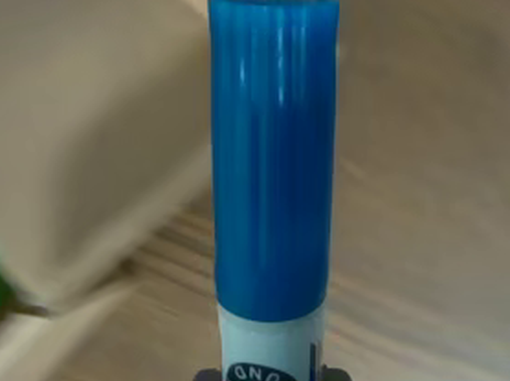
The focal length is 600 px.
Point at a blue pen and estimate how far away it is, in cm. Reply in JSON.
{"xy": [274, 26], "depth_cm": 6.7}
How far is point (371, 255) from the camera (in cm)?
29.2
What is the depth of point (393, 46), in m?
0.294
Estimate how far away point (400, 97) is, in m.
0.293
